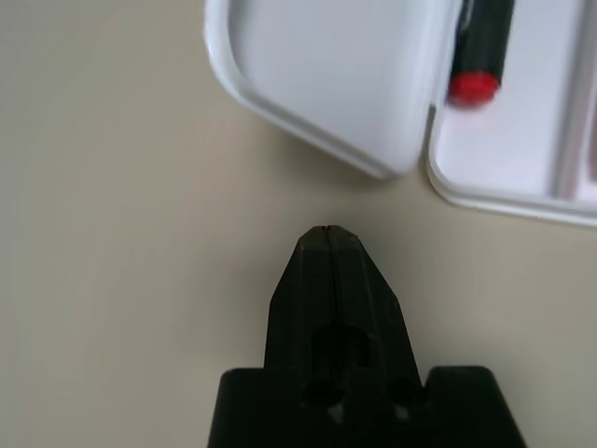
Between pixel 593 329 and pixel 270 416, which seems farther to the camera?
pixel 593 329

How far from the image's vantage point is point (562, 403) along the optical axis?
12.2cm

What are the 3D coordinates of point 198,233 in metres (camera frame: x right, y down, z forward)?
(-0.045, 0.004, 0.170)

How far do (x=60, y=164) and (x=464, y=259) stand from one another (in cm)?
20.5

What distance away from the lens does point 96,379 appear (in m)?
0.172

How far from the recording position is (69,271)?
186 millimetres

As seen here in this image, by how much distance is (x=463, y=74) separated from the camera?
142 mm

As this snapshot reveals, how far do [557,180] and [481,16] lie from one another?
7.0cm

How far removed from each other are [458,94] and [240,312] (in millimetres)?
126

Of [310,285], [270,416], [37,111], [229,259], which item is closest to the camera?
[270,416]

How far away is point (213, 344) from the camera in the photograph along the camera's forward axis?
0.159 m

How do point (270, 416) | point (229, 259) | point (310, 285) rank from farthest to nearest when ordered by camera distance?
point (229, 259) → point (310, 285) → point (270, 416)

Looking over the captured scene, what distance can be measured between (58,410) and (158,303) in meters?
0.072

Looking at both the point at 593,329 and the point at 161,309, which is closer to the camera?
the point at 593,329

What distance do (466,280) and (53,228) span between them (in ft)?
0.657

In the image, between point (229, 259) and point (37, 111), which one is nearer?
point (229, 259)

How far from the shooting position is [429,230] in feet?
0.470

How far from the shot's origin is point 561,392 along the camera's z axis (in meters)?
0.123

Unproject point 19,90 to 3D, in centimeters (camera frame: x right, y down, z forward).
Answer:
(-16.4, -8.0, 21.7)

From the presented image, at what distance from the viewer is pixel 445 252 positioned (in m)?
0.140

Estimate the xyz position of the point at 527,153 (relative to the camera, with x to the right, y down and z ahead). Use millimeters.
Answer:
(87, -27, 139)

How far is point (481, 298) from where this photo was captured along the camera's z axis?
13.4cm

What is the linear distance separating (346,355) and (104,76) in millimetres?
201
